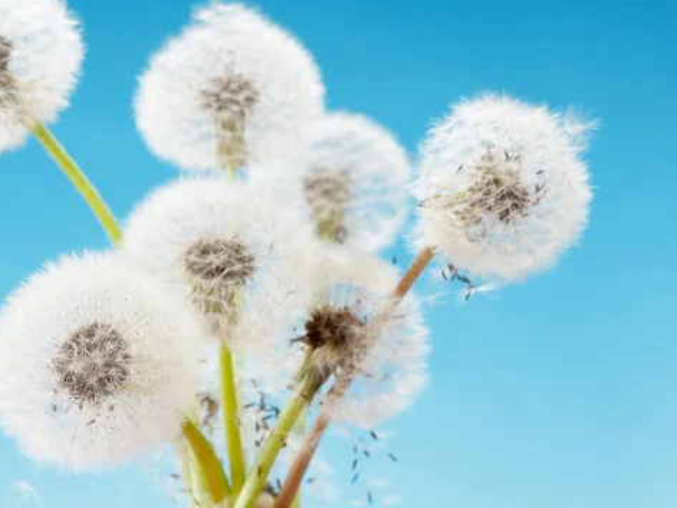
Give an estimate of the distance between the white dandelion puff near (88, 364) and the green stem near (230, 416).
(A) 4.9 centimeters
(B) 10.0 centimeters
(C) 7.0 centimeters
(A) 4.9 centimeters
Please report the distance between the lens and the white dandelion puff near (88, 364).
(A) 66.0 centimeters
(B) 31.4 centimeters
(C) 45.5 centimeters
(B) 31.4 centimeters
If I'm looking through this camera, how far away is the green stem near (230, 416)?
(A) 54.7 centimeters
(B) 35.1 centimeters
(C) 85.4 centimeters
(B) 35.1 centimeters
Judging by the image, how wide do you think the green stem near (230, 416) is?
0.3 centimeters
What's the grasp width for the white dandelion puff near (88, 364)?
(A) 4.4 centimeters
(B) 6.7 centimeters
(A) 4.4 centimeters
